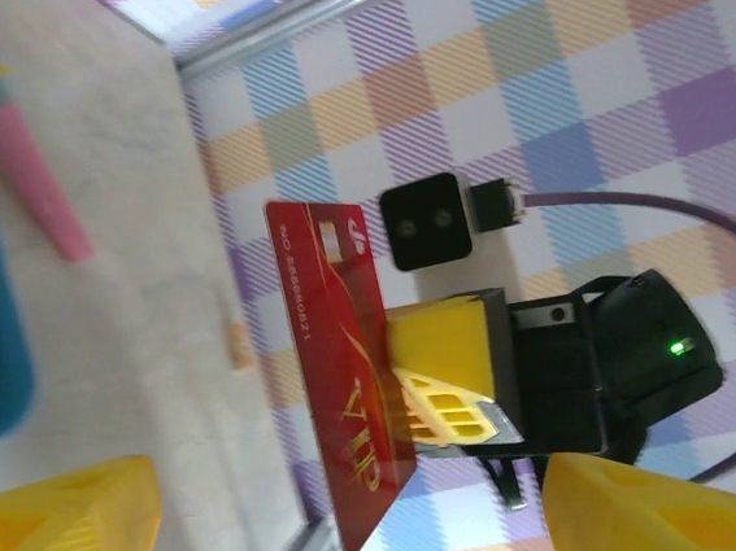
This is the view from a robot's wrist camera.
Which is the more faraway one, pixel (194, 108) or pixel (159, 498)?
Pixel (194, 108).
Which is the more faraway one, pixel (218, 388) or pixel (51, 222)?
Pixel (218, 388).
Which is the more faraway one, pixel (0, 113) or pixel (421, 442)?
Pixel (0, 113).
